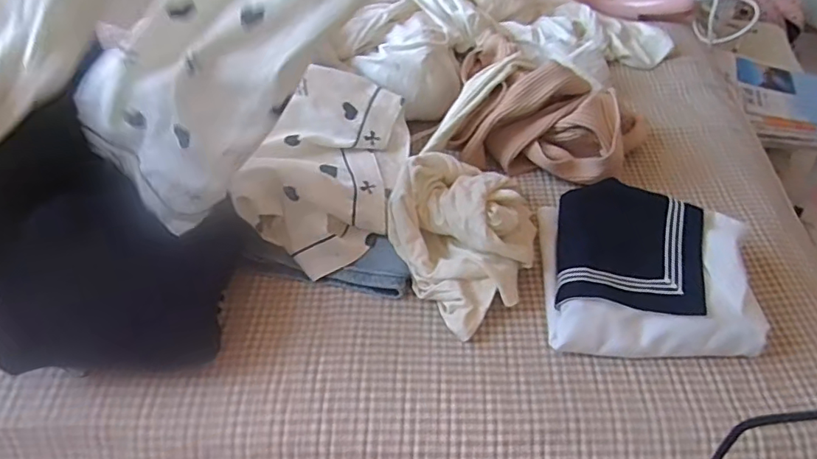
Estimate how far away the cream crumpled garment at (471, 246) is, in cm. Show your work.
Endpoints: (462, 161), (462, 340)
True size ~ 22.0 cm
Size in pixels = 340 - 161 = 179 px
Focal length ~ 530 px
Depth = focal length * true size / size in pixels = 530 * 22.0 / 179 = 65.1 cm
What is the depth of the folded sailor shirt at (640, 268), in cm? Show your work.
Endpoints: (546, 322), (768, 322)
True size ~ 26.8 cm
Size in pixels = 768 - 546 = 222 px
Depth = focal length * true size / size in pixels = 530 * 26.8 / 222 = 64.0 cm
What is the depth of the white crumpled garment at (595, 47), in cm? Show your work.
Endpoints: (506, 22), (656, 66)
True size ~ 28.3 cm
Size in pixels = sqrt((656 - 506)**2 + (66 - 22)**2) = 156 px
Depth = focal length * true size / size in pixels = 530 * 28.3 / 156 = 96.1 cm
